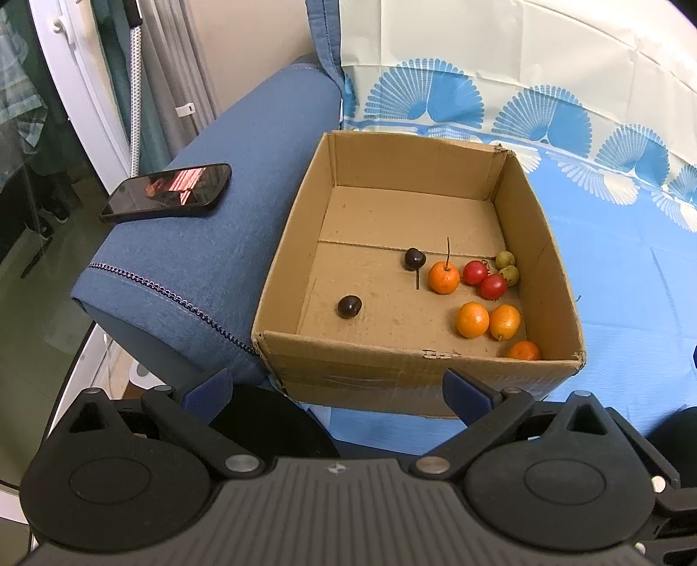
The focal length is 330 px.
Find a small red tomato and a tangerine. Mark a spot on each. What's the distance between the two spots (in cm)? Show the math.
Small red tomato: pixel (492, 288), depth ≈ 34.9 cm
Tangerine: pixel (473, 317), depth ≈ 31.4 cm
Gap across the image ≈ 5.1 cm
Depth gap = 34.9 − 31.4 = 3.5 cm
Total distance = √(gap across the image² + depth gap²) = √(5.1² + 3.5²) = 6.2 cm
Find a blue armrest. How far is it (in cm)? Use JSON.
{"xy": [211, 262], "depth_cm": 28.5}
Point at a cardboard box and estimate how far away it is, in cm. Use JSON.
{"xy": [373, 195], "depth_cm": 48.4}
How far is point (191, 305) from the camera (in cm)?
25.9
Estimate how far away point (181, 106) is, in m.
0.652
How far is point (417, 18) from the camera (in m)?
0.476
